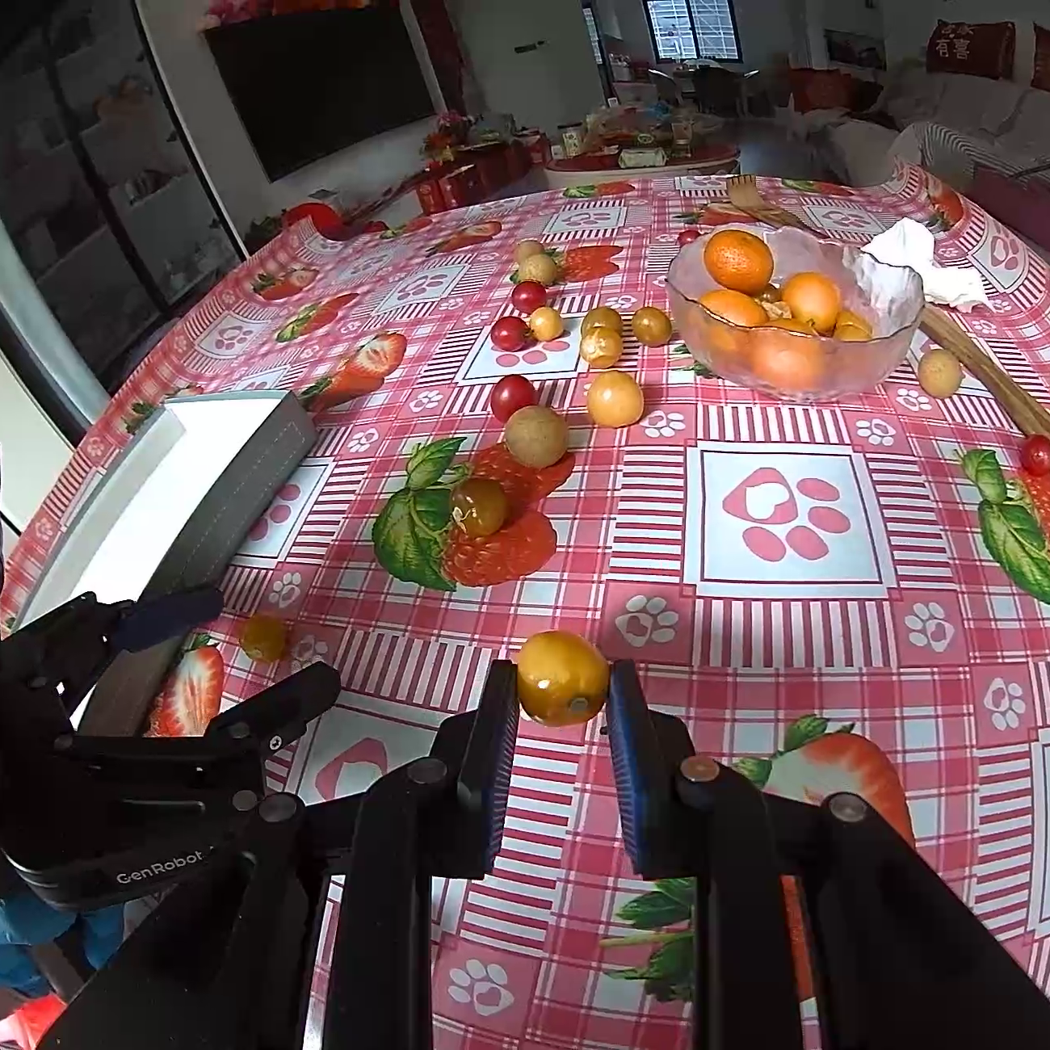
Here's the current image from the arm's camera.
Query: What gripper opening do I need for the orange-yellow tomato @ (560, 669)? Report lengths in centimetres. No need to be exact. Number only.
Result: 2
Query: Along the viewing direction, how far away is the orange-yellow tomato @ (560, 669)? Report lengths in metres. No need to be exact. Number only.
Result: 0.11
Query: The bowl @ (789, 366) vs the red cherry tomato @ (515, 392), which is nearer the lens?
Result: bowl
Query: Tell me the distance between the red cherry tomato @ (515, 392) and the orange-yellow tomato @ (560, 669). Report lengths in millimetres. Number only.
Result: 145
